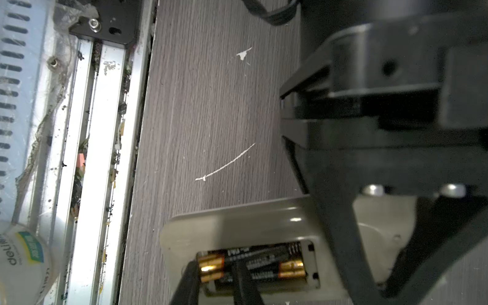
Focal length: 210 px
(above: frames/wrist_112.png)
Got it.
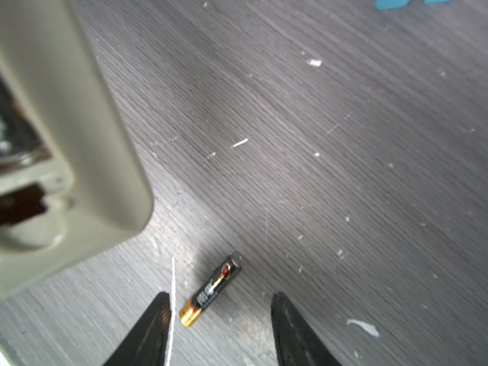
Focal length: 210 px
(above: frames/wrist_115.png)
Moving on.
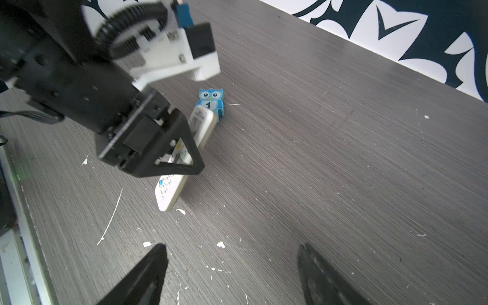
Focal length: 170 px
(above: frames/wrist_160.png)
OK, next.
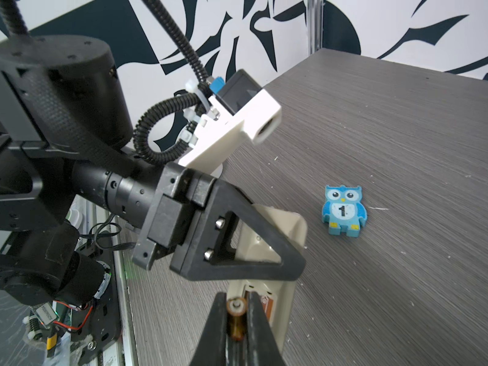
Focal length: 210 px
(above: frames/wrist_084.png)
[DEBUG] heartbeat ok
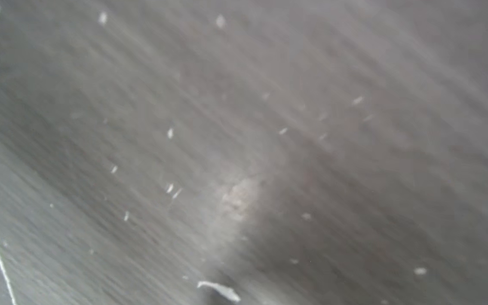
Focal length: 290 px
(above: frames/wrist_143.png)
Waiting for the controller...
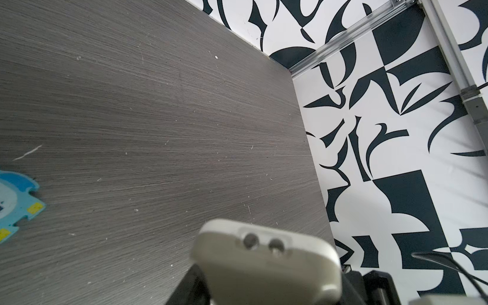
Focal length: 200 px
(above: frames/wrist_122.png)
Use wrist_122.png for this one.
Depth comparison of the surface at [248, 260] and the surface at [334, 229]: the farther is the surface at [334, 229].
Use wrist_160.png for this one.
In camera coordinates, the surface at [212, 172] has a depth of 28.7 cm.
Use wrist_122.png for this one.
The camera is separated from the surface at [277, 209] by 47.5 cm.
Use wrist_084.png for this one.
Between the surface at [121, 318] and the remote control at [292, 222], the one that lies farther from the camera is the surface at [121, 318].
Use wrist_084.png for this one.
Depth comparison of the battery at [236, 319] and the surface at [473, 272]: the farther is the surface at [473, 272].
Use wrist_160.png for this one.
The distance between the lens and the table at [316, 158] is 28.8 cm.
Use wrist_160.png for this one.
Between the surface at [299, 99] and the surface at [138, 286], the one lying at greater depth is the surface at [299, 99].
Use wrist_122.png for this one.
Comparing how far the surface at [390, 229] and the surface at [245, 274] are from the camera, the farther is the surface at [390, 229].
